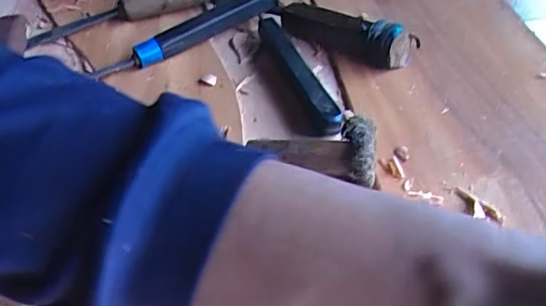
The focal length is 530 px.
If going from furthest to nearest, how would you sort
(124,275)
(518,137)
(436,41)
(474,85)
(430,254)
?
(436,41), (474,85), (518,137), (124,275), (430,254)

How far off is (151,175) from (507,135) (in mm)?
286

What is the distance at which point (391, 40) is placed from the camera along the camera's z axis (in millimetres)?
420

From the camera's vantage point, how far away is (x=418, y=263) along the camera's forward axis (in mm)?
148

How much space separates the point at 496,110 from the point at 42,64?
31.7cm

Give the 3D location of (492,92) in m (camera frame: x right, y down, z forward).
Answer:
(0.168, -0.047, 0.408)

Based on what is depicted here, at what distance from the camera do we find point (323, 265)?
0.157 meters

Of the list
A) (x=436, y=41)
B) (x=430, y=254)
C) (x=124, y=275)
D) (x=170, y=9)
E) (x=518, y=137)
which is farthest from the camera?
(x=170, y=9)

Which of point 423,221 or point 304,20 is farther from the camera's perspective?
point 304,20

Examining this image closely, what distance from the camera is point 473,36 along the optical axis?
0.465 meters

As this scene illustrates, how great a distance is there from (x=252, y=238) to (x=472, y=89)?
30.4 cm

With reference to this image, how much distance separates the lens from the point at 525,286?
13.4cm

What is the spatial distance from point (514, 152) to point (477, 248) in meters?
0.247

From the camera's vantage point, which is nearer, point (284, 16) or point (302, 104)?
point (302, 104)

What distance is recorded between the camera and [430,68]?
435 millimetres

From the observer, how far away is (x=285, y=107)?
1.346ft

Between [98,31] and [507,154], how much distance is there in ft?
1.252

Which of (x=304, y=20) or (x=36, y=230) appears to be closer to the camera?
(x=36, y=230)

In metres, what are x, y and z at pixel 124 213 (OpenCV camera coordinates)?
(-0.048, 0.020, 0.170)

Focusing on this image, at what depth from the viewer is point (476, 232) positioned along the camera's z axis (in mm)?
148

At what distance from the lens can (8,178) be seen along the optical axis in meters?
0.187

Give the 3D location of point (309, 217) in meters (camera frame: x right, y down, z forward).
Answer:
(0.011, 0.020, 0.162)

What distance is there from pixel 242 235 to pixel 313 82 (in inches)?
10.37
